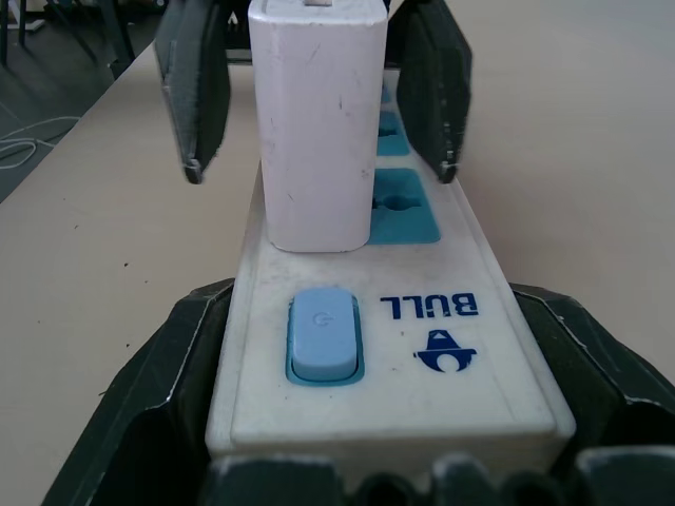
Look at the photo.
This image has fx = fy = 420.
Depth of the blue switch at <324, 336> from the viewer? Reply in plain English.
The blue switch at <324, 336> is at a depth of 69 mm.
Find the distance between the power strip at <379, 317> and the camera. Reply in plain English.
As far as I can tell, the power strip at <379, 317> is 77 mm from the camera.
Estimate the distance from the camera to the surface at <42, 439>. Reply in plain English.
The surface at <42, 439> is at a depth of 98 mm.
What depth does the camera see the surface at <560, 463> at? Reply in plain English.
The surface at <560, 463> appears at a camera distance of 65 mm.
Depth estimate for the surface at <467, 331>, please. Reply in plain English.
The distance from the camera to the surface at <467, 331> comes out to 73 mm.
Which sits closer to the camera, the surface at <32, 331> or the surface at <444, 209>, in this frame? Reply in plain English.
Checking the surface at <32, 331> against the surface at <444, 209>, the one with less depth is the surface at <444, 209>.
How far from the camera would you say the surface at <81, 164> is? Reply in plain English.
The z-distance from the camera to the surface at <81, 164> is 195 mm.
